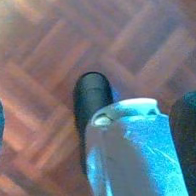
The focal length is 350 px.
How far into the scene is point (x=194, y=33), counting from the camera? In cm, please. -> 64.8 centimeters
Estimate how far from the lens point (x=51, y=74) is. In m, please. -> 0.630 meters
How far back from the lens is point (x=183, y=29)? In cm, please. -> 64.6 centimeters
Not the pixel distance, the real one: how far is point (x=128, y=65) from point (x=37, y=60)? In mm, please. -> 168 millimeters
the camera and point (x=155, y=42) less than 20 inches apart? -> no
